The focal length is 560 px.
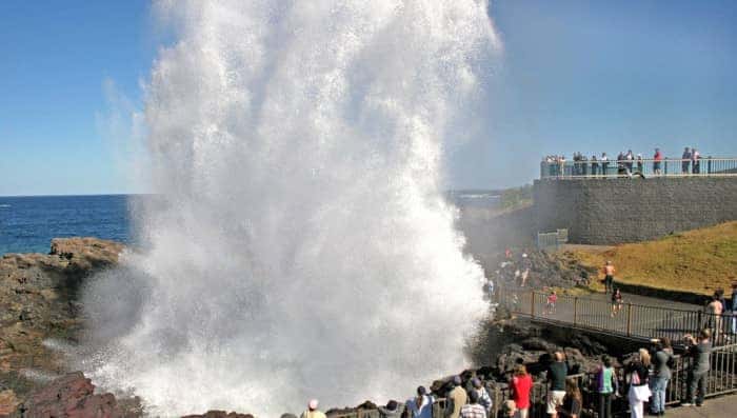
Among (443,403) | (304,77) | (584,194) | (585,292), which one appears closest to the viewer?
(443,403)

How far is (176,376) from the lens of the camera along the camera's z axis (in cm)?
1448

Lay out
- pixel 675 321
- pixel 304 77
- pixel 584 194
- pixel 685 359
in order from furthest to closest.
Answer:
1. pixel 584 194
2. pixel 304 77
3. pixel 675 321
4. pixel 685 359

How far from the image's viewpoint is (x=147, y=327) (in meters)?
17.5

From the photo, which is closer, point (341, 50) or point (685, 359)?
point (685, 359)

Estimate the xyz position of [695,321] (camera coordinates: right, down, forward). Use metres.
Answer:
(8.60, 2.96, 14.85)

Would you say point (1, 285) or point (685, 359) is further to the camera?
point (1, 285)

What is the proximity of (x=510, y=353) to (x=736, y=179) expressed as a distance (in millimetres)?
18963

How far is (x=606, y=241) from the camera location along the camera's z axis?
28.3 metres

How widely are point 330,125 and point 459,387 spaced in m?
10.6

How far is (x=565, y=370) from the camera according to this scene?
29.6ft

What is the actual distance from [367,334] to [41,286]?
1607cm

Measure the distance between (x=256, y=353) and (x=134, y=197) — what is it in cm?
1375

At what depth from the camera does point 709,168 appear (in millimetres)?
27453

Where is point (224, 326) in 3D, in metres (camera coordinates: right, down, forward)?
(-4.08, 3.35, 16.05)

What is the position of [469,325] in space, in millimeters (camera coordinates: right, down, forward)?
(2855, 3319, 16031)

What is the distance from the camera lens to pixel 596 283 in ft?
72.7

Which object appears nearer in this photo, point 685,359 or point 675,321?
point 685,359

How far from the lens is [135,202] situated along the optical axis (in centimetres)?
2466

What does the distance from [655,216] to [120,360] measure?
24.3m

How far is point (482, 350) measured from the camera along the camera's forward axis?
15750mm

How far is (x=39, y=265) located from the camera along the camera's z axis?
2603 cm

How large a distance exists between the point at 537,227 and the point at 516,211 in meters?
5.77
